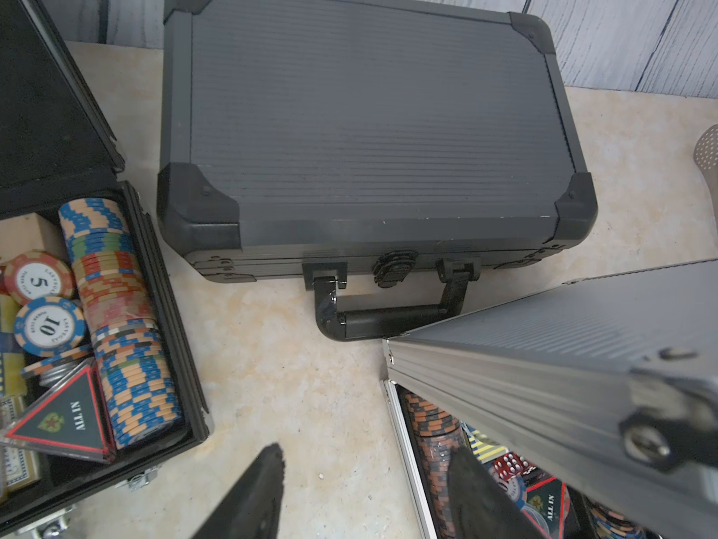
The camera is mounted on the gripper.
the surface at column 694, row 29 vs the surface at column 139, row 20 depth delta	8.4 cm
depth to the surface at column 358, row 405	26.3 cm
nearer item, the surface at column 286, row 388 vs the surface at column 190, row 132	the surface at column 190, row 132
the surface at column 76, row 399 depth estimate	20.0 cm
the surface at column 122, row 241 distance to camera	22.6 cm
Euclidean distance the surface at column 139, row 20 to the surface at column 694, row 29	62.8 cm
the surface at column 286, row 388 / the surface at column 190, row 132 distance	19.3 cm
